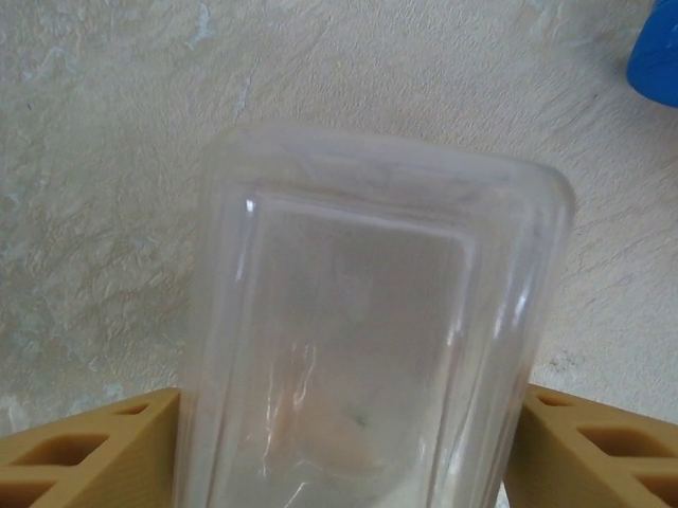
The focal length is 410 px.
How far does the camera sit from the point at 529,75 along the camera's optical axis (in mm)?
117

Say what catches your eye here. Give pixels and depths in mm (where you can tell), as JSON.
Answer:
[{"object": "blue cap", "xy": [656, 58], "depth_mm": 93}, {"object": "clear square-sided plastic bottle", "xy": [371, 319]}]

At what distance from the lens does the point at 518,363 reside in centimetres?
12.2

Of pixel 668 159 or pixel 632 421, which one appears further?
pixel 668 159

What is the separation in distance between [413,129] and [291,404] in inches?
3.50

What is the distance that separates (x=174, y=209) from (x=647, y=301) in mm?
142

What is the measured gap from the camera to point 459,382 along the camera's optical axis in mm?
123

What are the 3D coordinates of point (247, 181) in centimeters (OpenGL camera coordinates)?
(-2.6, 2.1, -12.5)

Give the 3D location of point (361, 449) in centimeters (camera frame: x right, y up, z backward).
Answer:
(0.8, -5.9, -12.3)

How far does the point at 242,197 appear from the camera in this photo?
12.5 centimetres

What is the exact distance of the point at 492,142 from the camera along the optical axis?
4.67 inches

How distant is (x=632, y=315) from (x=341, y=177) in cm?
9.5

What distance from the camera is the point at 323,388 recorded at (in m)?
0.122

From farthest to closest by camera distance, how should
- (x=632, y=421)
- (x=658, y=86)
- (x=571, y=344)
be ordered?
(x=571, y=344)
(x=658, y=86)
(x=632, y=421)

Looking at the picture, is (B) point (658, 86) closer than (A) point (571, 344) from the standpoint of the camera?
Yes

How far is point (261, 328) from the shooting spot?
12.3 cm

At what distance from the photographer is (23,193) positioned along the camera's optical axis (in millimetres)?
124

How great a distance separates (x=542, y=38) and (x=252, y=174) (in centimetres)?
9.3
